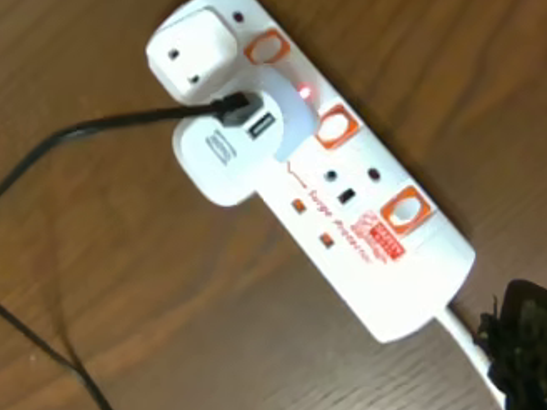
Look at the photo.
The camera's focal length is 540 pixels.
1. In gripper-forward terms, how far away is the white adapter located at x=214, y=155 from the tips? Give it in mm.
168 mm
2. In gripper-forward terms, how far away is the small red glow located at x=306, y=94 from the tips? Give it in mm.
196 mm
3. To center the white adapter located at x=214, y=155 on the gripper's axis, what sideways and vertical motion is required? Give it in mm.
right 3 mm, then down 42 mm
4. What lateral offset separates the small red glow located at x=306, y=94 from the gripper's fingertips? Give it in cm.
right 5.1 cm
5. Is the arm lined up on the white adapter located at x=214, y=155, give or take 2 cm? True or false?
false
